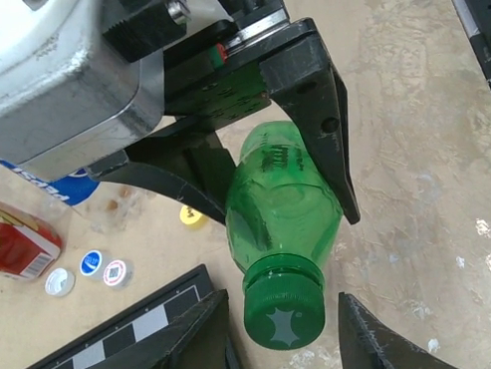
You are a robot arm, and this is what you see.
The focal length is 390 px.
Query: Tool tip moves 7.6 cm along its heading. Still short of the white cap at (x=61, y=281) afterwards?
Result: Yes
Query: What's the remaining forward stroke to the green bottle at (x=282, y=207)?
Result: 4.1 cm
Query: The white cap at (x=61, y=281), relative to the gripper: left side or right side?
Result: Left
